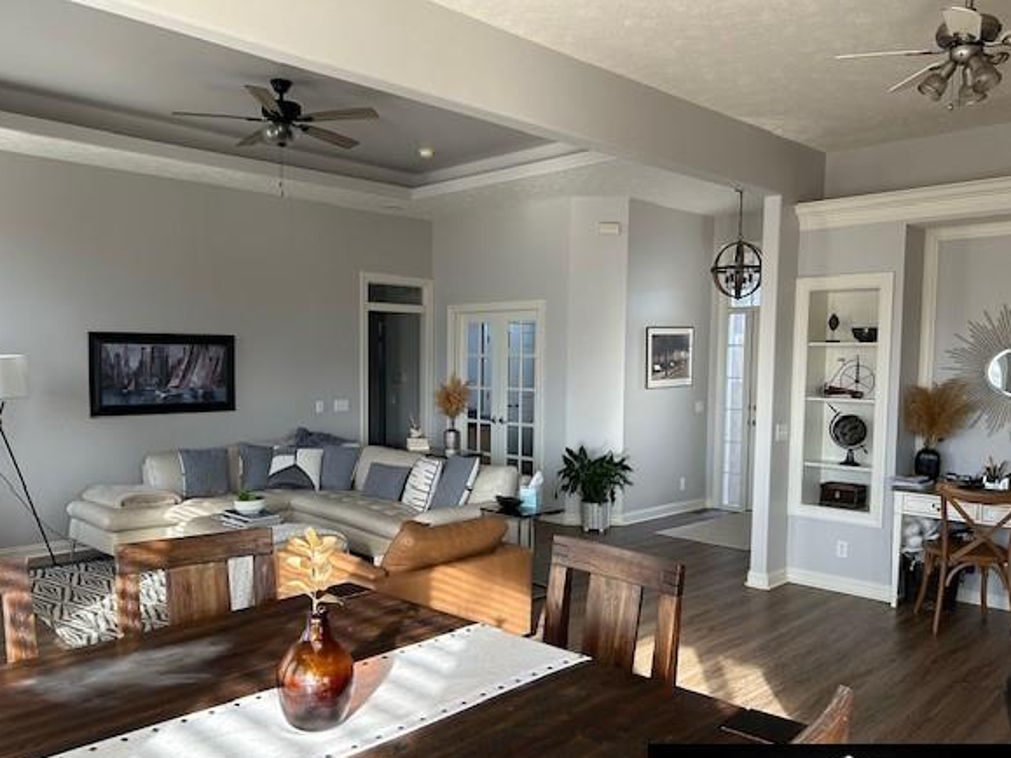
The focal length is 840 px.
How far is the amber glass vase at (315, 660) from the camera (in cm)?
162.5
